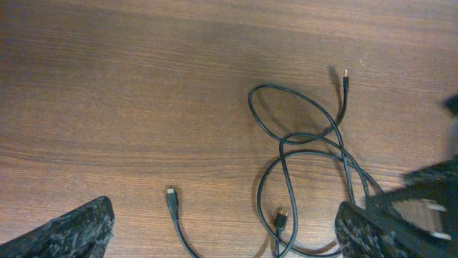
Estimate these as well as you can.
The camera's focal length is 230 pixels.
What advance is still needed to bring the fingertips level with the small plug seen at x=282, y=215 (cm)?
The small plug seen at x=282, y=215 is 18.6 cm ahead.
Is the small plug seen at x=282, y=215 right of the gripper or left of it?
The small plug seen at x=282, y=215? right.
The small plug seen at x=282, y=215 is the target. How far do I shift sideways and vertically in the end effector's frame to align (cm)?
It's 8.0 cm to the right and 19.7 cm down in the gripper's frame.
